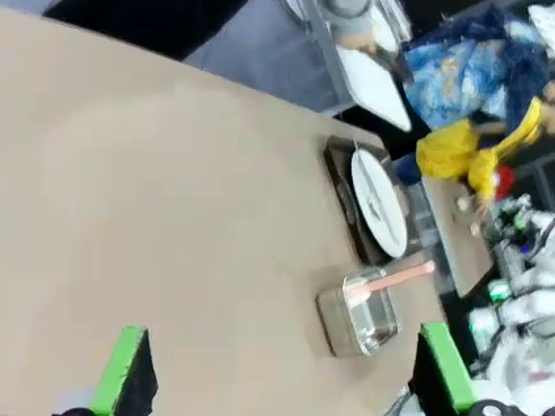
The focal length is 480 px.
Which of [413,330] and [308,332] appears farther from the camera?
[413,330]

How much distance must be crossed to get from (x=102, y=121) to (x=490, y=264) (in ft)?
9.55

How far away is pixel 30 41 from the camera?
0.42 meters

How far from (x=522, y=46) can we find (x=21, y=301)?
200.4cm

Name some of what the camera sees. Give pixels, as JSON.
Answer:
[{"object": "steel pan", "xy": [358, 316]}]

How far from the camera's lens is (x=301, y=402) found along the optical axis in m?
0.59

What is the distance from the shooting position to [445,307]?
2062mm

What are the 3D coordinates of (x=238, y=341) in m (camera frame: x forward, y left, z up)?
(0.539, 0.046, -0.156)

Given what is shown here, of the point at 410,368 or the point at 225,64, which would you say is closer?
the point at 410,368

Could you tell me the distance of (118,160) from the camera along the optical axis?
484 mm

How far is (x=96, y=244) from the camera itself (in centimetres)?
42.3

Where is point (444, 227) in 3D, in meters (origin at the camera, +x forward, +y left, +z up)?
(2.108, -0.768, -0.091)

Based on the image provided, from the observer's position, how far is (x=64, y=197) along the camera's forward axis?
410 millimetres

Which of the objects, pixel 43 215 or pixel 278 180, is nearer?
pixel 43 215

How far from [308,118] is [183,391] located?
2.107 ft

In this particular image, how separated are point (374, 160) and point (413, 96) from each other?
1056 mm

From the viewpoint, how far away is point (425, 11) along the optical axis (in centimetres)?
502.2

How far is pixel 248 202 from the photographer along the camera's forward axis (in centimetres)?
66.0
